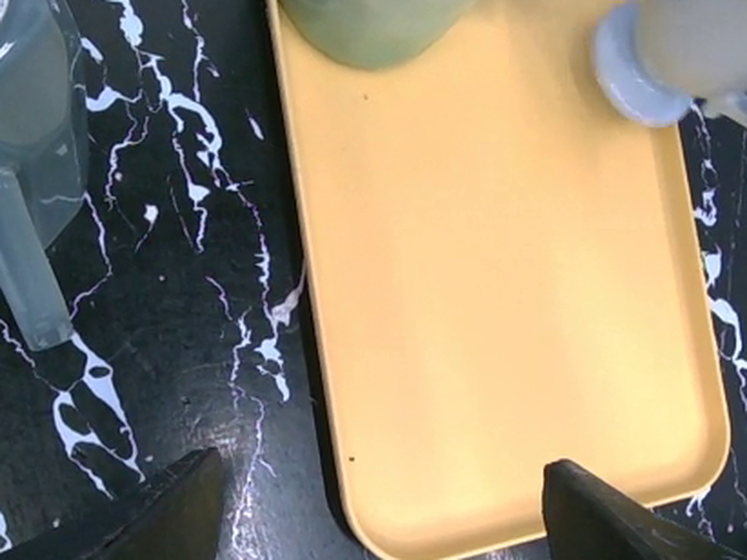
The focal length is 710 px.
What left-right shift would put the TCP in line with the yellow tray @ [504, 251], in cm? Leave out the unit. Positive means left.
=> -5.3
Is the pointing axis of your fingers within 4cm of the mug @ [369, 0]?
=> Yes
